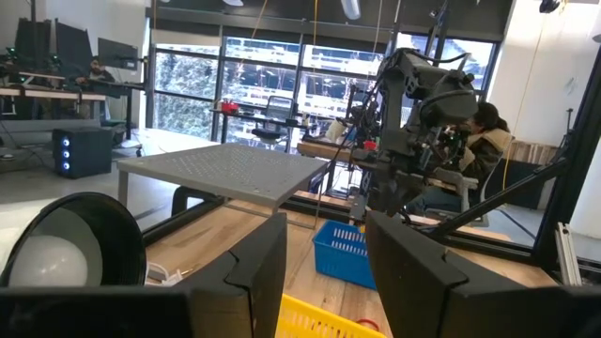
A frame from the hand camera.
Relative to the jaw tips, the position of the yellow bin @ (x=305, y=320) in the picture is lower.
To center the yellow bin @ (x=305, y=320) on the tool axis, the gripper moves 1 centimeter left and 20 centimeters down.
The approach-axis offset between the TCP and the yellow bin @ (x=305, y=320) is 15 centimeters.
